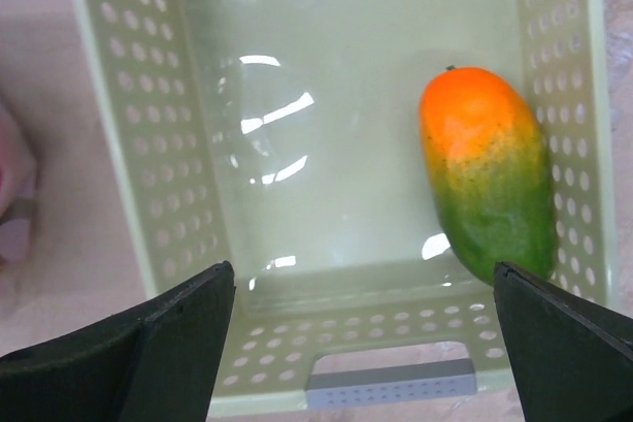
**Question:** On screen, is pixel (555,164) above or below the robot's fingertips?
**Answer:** In the image, pixel (555,164) is above the robot's fingertips.

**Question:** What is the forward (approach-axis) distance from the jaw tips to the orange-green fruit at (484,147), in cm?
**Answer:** 8.1 centimetres forward.

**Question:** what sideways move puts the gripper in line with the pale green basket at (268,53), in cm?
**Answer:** About 5.7 centimetres to the left, I think.

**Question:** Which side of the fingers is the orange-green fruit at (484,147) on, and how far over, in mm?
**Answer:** 56 millimetres to the right or so.

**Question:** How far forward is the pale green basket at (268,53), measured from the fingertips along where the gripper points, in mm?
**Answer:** 162 millimetres from the fingertips.

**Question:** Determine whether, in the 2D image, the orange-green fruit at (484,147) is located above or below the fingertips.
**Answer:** In the 2D image, the orange-green fruit at (484,147) is above the fingertips.

